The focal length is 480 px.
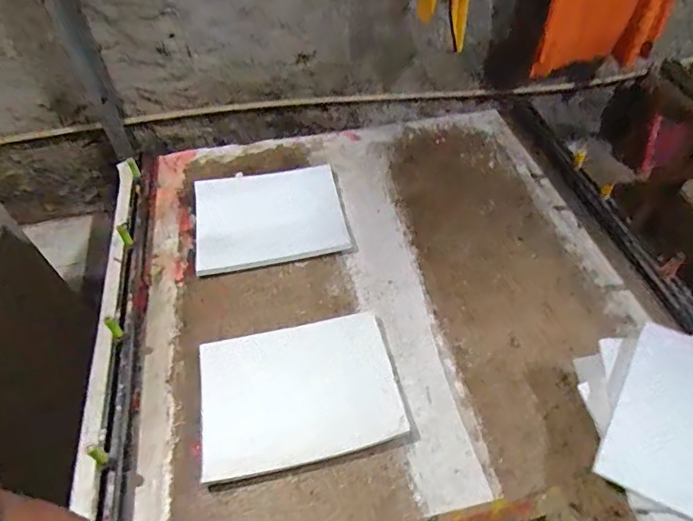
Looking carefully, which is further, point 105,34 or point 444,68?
point 444,68

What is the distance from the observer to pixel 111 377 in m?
0.656

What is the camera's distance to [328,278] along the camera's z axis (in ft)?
2.640

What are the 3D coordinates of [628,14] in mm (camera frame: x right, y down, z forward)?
(925, -805, 1587)

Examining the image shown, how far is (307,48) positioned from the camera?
1665 mm

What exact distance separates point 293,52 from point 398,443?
1402 mm

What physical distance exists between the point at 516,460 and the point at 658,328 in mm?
249

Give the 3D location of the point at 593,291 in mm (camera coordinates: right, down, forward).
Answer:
(392, 49, 770)

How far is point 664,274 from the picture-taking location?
74.4cm

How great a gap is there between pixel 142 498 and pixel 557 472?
1.689 ft

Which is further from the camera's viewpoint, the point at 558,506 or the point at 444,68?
the point at 444,68

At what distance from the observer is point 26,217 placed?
5.607 ft

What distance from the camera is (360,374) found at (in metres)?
0.683

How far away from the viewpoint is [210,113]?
64.32 inches

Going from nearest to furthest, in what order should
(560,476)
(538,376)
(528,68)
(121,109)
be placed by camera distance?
(560,476)
(538,376)
(121,109)
(528,68)

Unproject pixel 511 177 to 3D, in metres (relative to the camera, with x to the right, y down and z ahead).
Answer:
(0.323, -0.163, 0.951)

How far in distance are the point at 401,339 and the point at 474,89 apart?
1.345m

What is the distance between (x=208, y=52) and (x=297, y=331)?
1160mm

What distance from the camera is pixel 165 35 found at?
1436 millimetres

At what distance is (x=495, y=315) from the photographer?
752 mm

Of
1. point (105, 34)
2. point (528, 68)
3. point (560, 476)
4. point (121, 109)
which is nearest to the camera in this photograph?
point (560, 476)

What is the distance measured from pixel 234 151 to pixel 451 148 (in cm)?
45.4

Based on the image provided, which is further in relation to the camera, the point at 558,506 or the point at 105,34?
the point at 105,34
